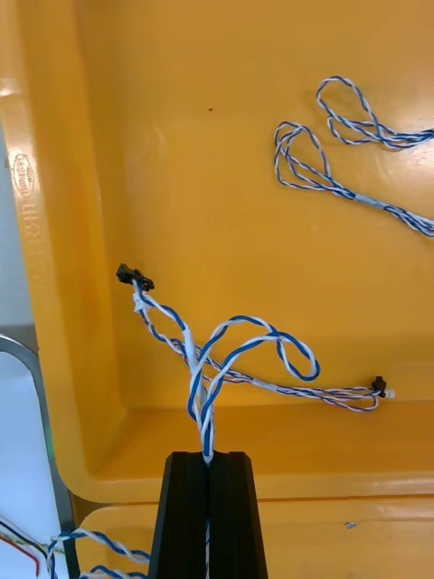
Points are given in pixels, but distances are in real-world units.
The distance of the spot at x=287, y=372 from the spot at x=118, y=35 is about 0.238 m.
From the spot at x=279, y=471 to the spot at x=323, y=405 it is 0.068 m.
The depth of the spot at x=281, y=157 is 0.219 m.
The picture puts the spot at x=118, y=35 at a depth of 0.209 m.
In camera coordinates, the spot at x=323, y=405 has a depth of 0.249 m.
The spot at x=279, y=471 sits 0.198 m from the camera.
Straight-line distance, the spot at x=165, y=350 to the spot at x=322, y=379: 0.112 m.
